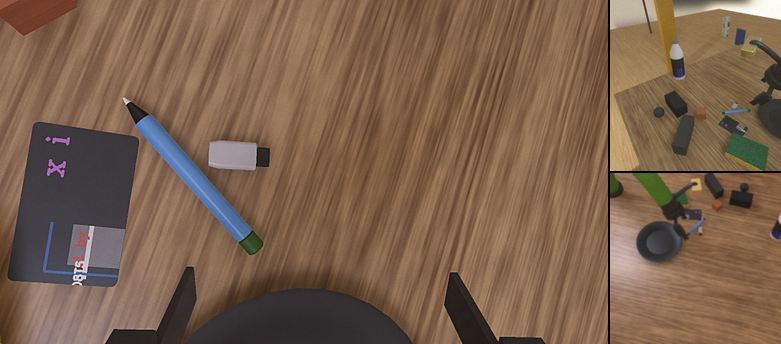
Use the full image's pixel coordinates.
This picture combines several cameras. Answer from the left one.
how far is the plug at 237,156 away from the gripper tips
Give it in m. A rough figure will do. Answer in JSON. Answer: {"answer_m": 0.10}
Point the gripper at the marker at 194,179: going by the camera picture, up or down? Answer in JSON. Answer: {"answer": "up"}
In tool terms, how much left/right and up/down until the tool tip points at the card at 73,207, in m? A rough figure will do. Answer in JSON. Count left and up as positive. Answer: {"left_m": 0.13, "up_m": 0.01}
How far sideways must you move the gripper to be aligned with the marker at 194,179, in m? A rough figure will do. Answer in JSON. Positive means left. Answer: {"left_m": 0.07}
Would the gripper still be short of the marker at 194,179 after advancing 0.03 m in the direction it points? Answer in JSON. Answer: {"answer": true}
